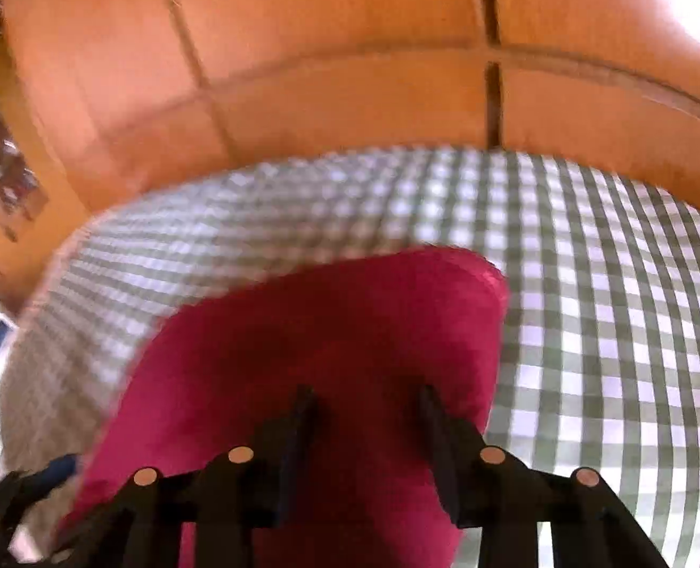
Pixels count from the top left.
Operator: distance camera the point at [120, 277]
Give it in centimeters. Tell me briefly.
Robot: Along the camera's viewing axis, the point at [120, 277] is 33.3 cm out.
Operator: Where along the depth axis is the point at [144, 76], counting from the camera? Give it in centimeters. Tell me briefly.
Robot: The camera sees the point at [144, 76] at a depth of 37.4 cm.
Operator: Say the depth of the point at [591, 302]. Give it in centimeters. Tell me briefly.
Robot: The range from the camera to the point at [591, 302] is 16.8 cm.
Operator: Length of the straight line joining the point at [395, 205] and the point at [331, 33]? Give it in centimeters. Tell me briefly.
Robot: The distance of the point at [395, 205] from the point at [331, 33] is about 23.6 cm.
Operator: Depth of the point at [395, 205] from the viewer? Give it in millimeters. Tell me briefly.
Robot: Relative to the camera, the point at [395, 205] sits at a depth of 280 mm.
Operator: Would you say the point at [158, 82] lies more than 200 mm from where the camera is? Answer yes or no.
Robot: Yes.
